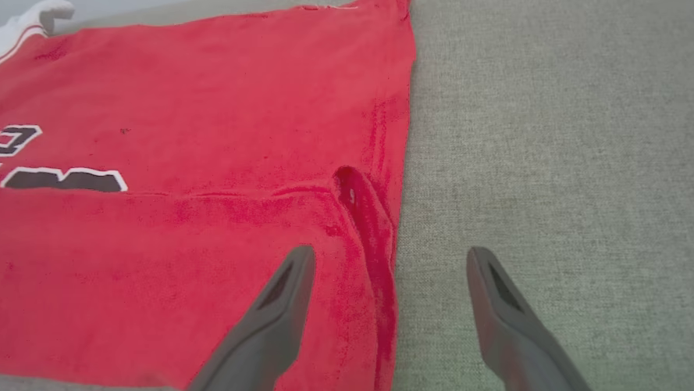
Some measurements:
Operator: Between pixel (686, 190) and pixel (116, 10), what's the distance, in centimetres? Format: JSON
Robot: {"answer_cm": 62.2}
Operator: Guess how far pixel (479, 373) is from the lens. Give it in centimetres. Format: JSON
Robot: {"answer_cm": 13.8}
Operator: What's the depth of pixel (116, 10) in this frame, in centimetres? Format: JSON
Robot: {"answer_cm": 51.9}
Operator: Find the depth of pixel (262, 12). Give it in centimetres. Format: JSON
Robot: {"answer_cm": 27.4}
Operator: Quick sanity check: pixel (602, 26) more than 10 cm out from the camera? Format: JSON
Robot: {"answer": true}
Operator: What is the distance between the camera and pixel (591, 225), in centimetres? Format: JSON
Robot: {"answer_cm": 15.4}
